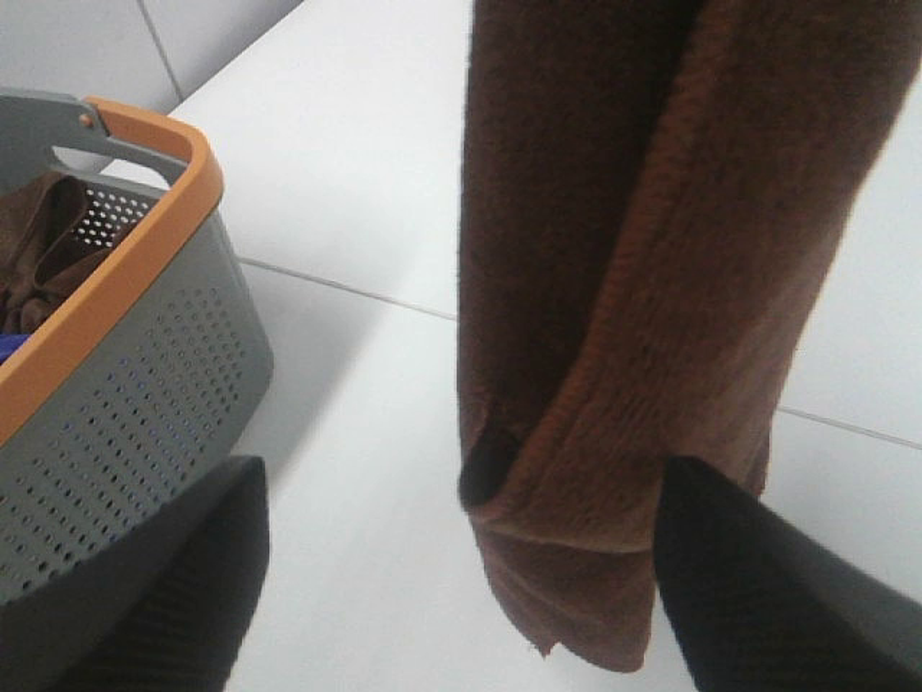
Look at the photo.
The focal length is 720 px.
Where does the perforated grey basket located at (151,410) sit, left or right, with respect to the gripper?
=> Left
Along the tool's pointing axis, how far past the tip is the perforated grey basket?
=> Approx. 25.4 centimeters
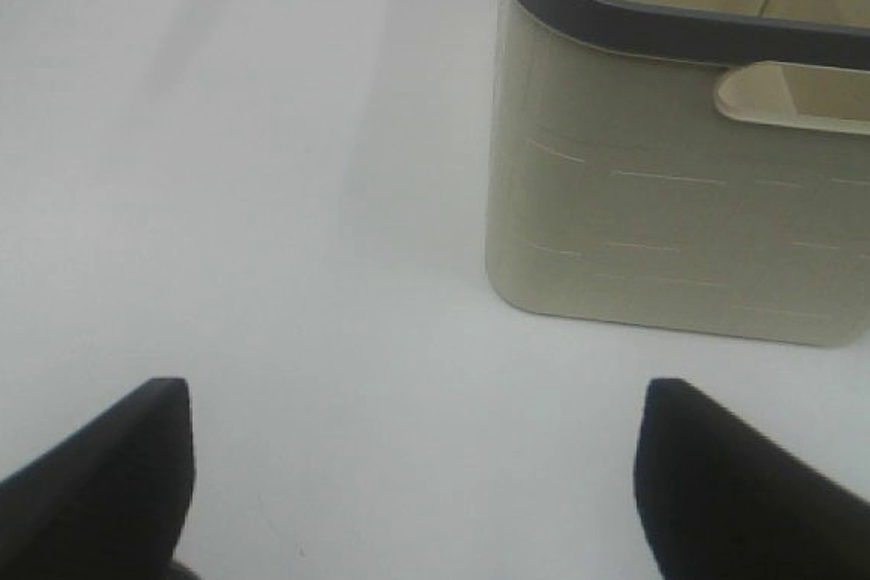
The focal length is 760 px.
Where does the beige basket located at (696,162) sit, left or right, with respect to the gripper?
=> Right
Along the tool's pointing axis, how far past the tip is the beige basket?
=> Approx. 19.4 centimeters
